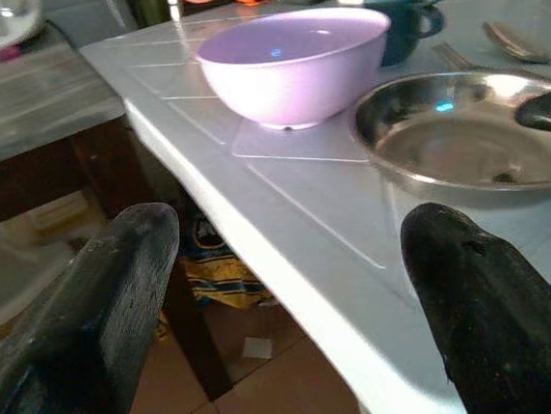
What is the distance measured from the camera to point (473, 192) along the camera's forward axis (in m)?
0.194

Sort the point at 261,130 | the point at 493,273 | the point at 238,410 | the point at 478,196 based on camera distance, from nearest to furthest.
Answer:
the point at 493,273
the point at 478,196
the point at 261,130
the point at 238,410

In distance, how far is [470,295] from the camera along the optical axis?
7.1 centimetres

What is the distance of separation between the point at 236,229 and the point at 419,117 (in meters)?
0.148

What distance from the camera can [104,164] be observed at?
1.475 feet

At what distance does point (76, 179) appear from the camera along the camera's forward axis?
0.448 m

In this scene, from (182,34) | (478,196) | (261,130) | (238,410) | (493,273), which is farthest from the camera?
(238,410)

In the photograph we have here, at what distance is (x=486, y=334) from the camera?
6.7 cm

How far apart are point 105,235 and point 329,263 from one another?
0.129m

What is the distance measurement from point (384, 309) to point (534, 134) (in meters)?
0.168

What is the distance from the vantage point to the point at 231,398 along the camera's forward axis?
33.79 inches

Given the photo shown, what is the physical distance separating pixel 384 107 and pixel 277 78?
3.12 inches

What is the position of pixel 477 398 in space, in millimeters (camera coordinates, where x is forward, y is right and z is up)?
(70, 35, -33)

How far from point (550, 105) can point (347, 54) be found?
0.113 meters

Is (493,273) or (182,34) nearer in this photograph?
(493,273)

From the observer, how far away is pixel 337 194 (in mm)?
229

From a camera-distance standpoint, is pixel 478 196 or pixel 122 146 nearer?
pixel 478 196

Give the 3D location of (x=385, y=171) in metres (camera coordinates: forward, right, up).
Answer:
(0.224, 0.062, 0.020)

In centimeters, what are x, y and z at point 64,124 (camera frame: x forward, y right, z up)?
(39.4, -21.6, 8.4)

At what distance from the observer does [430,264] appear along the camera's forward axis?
0.285ft

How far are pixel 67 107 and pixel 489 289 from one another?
0.454 meters

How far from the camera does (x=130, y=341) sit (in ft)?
0.234

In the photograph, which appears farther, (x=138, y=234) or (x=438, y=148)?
(x=438, y=148)
